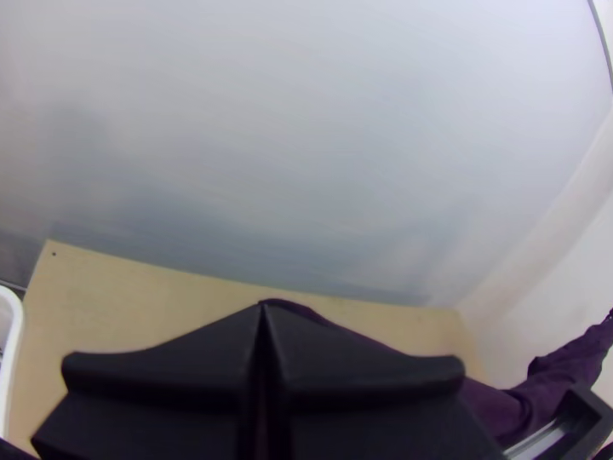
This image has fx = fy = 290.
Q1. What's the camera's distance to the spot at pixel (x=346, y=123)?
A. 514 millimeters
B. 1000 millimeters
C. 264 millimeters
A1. A. 514 millimeters

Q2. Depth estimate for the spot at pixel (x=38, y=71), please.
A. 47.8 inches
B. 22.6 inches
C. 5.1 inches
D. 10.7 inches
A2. D. 10.7 inches

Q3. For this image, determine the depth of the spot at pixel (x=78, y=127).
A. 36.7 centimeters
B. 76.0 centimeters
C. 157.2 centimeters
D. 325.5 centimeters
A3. A. 36.7 centimeters

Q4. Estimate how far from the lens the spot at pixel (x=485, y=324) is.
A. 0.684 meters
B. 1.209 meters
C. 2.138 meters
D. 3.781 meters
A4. B. 1.209 meters

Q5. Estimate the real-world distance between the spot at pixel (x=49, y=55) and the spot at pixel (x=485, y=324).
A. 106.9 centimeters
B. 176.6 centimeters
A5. B. 176.6 centimeters

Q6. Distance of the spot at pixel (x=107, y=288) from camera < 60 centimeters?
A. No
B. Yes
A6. B. Yes

